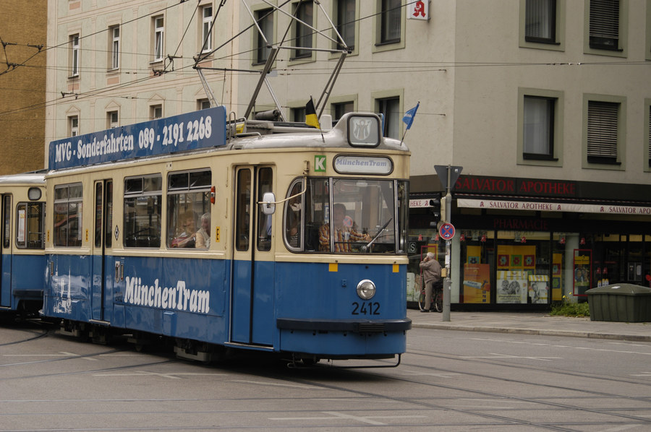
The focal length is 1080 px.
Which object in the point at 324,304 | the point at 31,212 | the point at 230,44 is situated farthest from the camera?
the point at 230,44

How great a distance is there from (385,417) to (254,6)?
2901 centimetres

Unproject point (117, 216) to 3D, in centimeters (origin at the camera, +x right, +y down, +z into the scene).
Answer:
(-302, 1, 1566)

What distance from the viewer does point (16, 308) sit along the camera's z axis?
64.5 feet

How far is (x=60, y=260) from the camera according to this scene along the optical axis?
17562 millimetres

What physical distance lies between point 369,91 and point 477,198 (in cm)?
532

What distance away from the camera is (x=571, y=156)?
31750 millimetres

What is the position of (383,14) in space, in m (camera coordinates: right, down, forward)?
(1.75, -6.14, 32.78)

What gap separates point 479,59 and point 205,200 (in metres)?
18.4

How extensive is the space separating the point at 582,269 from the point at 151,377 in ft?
73.4

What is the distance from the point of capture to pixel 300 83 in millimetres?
35656

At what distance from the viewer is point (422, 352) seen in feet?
54.9

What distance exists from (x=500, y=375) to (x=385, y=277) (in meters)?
2.47

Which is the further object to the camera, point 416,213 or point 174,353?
point 416,213

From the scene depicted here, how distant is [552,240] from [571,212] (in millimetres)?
1024

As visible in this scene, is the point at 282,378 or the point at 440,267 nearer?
the point at 282,378

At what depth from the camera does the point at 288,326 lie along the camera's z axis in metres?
12.0

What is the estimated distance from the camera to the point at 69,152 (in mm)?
17766

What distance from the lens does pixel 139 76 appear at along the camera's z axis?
41.9m

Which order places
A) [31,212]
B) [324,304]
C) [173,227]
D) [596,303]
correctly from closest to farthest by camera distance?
1. [324,304]
2. [173,227]
3. [31,212]
4. [596,303]

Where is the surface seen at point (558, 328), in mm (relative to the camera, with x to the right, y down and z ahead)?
(5079, 2456, 23562)

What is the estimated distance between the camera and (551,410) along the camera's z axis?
1024 centimetres

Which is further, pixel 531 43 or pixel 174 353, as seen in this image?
pixel 531 43
